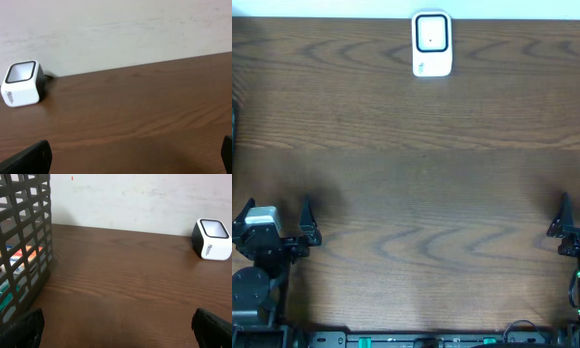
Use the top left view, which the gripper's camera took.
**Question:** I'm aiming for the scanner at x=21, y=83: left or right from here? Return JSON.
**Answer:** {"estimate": "left"}

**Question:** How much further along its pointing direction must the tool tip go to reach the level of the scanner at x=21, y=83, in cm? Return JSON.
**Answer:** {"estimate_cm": 32.9}

